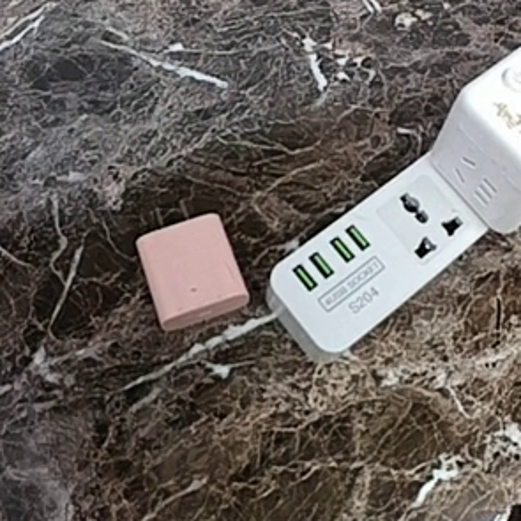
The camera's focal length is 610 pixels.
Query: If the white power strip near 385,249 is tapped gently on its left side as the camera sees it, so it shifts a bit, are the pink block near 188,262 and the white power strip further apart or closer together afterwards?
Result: further apart
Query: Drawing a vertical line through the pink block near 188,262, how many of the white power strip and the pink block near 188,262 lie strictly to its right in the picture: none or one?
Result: one
